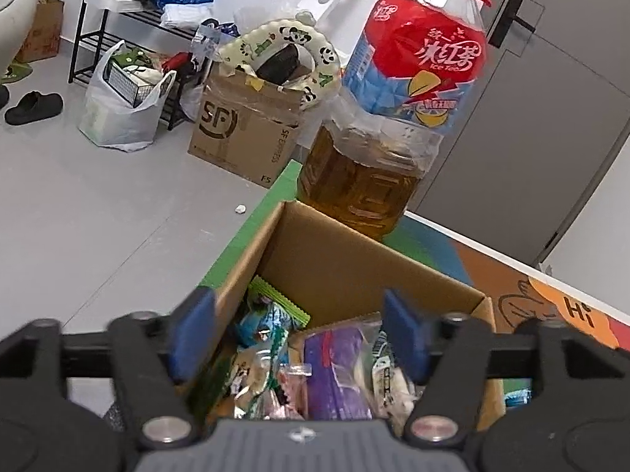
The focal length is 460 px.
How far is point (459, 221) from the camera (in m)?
2.029
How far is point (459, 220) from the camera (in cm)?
202.5
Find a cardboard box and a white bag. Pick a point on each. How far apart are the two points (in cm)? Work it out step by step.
Cardboard box: at (245, 131), depth ≈ 172.4 cm
White bag: at (116, 125), depth ≈ 161.8 cm
Gap across the image ≈ 48.7 cm
Depth gap = 172.4 - 161.8 = 10.6 cm
Total distance = sqrt(gap across the image^2 + depth gap^2) = sqrt(48.7^2 + 10.6^2) = 49.8 cm
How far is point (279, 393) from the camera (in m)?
0.213
